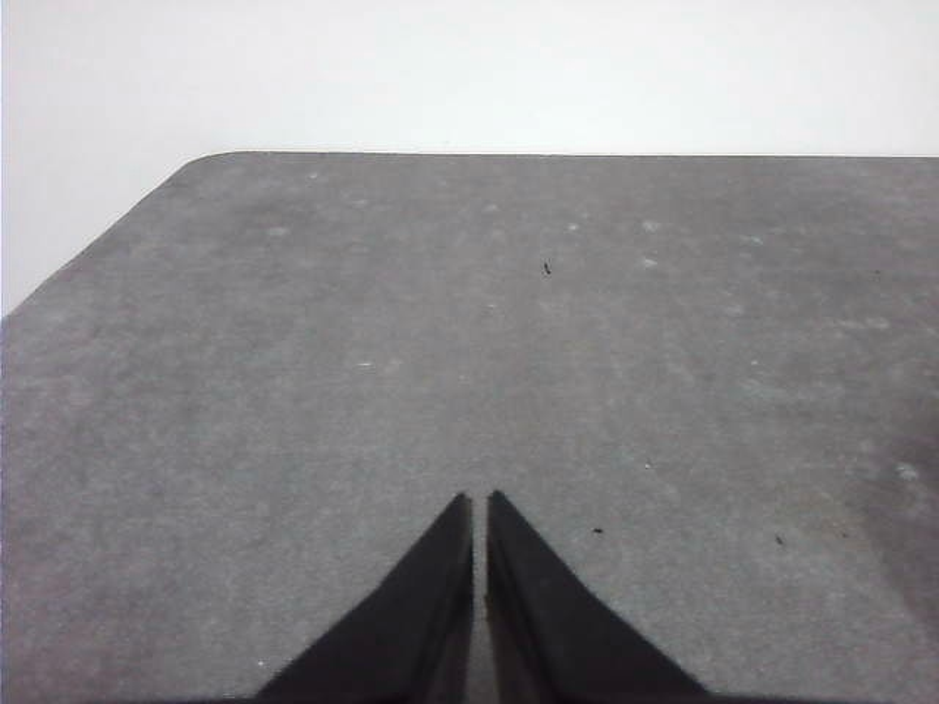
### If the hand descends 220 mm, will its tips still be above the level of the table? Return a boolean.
false

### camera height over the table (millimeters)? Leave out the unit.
213

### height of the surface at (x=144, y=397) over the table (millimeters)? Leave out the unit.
0

